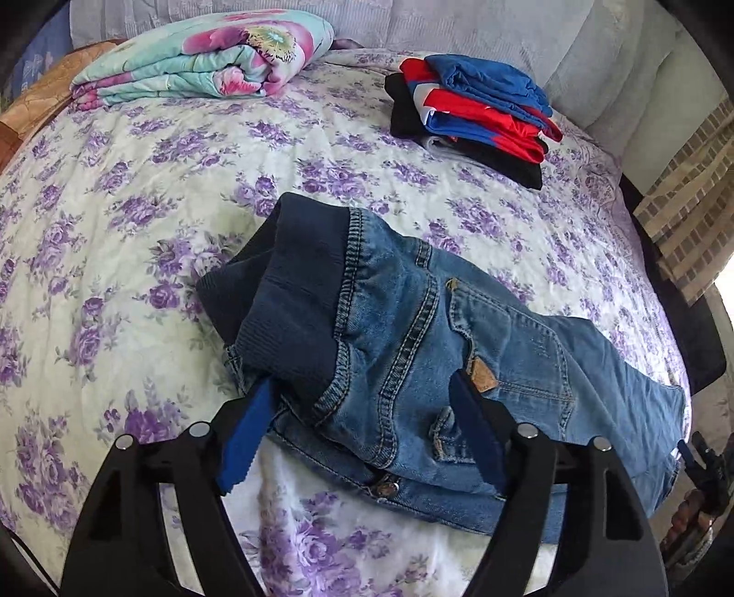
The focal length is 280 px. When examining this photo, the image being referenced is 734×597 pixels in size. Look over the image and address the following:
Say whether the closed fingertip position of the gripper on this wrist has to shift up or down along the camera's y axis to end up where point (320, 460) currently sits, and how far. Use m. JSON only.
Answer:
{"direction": "down", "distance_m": 0.035}

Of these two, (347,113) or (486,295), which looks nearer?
(486,295)

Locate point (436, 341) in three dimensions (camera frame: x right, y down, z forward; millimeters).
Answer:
(40, 21, 148)

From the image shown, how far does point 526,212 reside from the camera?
1.132 feet

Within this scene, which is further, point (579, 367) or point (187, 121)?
point (187, 121)

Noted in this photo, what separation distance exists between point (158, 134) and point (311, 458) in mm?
332

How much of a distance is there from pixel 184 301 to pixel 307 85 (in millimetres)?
455

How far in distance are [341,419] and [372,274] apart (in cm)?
7.1

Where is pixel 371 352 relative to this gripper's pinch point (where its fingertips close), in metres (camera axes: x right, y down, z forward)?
(0.004, -0.011, 0.004)

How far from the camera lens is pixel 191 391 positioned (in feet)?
0.345

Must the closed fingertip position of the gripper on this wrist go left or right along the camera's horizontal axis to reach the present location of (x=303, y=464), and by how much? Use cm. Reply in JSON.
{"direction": "left", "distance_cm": 2.8}

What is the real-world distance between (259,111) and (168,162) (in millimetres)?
136

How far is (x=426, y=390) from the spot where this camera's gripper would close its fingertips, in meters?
0.035

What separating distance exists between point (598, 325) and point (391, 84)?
18.39 inches

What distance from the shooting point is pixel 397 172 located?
0.285m

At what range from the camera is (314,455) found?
0.365 ft

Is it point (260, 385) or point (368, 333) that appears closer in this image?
point (260, 385)

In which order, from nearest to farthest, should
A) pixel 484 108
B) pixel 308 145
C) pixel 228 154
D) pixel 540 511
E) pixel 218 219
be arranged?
pixel 540 511
pixel 218 219
pixel 228 154
pixel 308 145
pixel 484 108

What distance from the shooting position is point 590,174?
1.892ft

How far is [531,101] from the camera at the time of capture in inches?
11.85

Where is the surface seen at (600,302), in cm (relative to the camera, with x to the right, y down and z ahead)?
(34.3, 0.0, 30.1)

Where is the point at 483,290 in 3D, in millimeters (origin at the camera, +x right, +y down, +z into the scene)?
(81, -8, 179)

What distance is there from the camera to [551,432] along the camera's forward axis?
0.145m

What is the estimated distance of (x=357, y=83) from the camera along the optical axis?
450mm

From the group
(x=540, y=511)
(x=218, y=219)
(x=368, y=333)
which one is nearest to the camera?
(x=540, y=511)

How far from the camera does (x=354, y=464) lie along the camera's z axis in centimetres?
11.0
